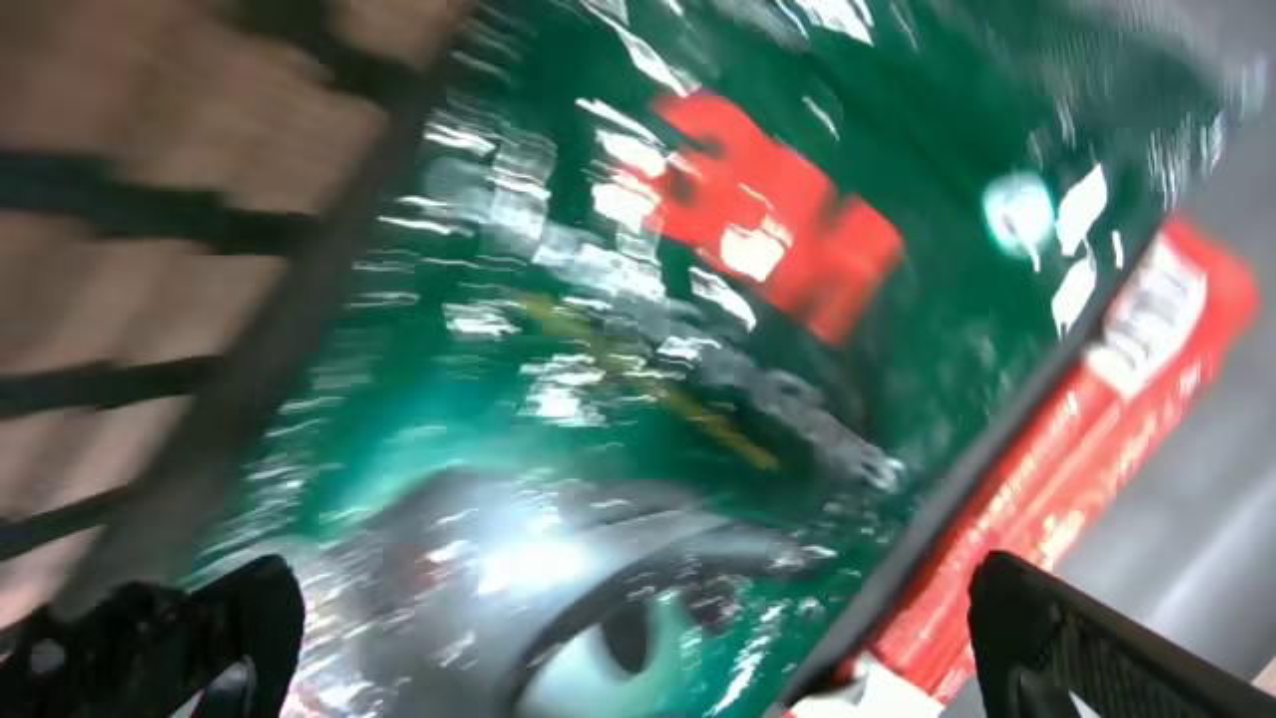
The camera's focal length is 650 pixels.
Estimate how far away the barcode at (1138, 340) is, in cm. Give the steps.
Physical size ≈ 3.1 cm
Opposite edges: (1110, 382), (1190, 263)
Size in the image = sqrt((1190 - 1110)^2 + (382 - 263)^2) = 143 px
Distance = focal length * physical size / size in the image = 650 * 3.1 / 143 = 14.1 cm
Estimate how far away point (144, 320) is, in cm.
11.6
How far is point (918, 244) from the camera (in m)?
0.140
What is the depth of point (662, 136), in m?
0.135
